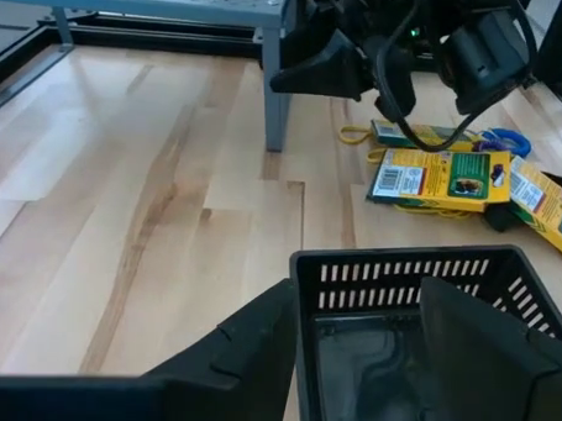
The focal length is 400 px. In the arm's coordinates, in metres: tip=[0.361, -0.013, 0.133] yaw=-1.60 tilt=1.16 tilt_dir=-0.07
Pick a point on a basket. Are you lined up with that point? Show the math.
Basket: pixel (366, 380)
Going straight down, the gripper lands: below the image
Error right in the image ~ 0.027 m
Error up in the image ~ 0.045 m
Image right, in the arm's axes = (cos(yaw), sin(yaw)) = (cos(-1.60), sin(-1.60)) = (-0.029, -1.000)
Image up, in the arm's axes = (-sin(yaw), cos(yaw)) = (1.000, -0.029)
Move = error right * image right + error up * image up = 0.027 * (-0.029, -1.000) + 0.045 * (1.000, -0.029) = (0.044, -0.028) m
New position = tip + move = (0.361, -0.013) + (0.044, -0.028) = (0.405, -0.041) m
Distance to move = sqrt(0.044**2 + (-0.028)**2) = 0.052 m
Lined up (within 0.02 m)? 0.052 >= 0.02, so no
